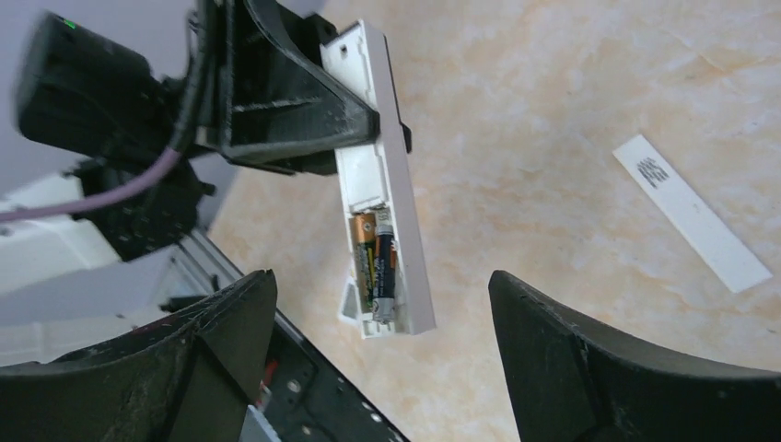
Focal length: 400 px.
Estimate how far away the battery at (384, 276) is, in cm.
17.3
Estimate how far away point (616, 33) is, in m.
0.398
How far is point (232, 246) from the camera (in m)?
0.650
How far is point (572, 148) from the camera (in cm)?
39.6
